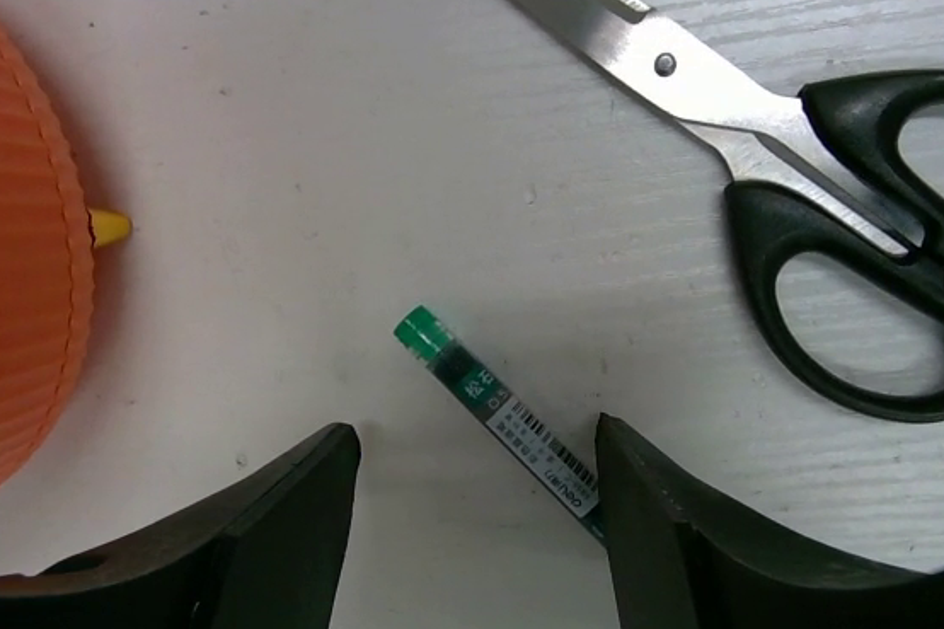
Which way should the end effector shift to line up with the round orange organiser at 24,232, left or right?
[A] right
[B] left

[B]

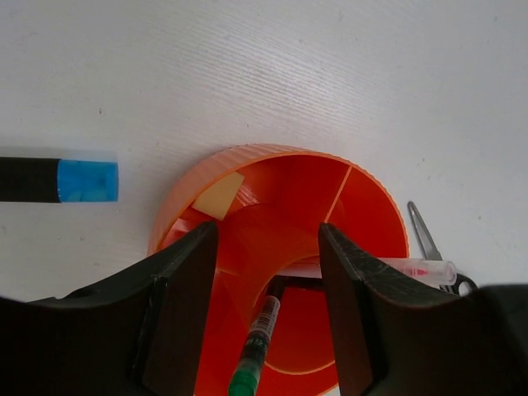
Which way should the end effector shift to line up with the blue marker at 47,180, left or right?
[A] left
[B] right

[A]

